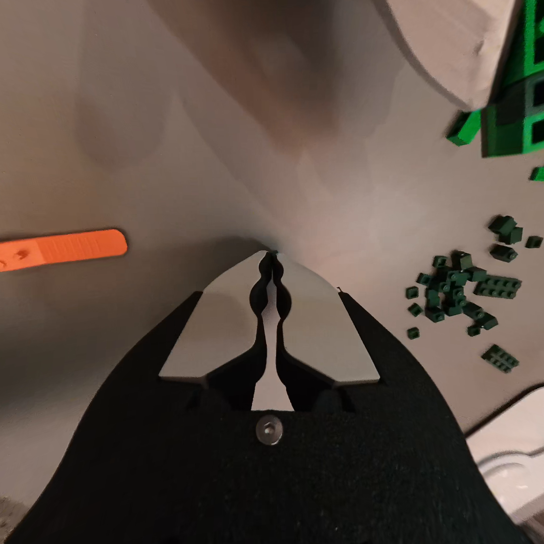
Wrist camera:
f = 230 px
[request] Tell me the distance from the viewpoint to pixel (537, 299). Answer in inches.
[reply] Roughly 7.2 inches.
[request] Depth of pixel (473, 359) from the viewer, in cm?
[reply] Roughly 19.9 centimetres.
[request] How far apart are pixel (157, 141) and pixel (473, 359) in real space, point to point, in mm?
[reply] Roughly 289 millimetres.
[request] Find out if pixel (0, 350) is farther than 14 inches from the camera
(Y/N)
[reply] N.
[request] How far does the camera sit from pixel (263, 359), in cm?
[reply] Roughly 7.4 centimetres.
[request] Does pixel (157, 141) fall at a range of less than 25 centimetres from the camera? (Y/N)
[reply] Y.
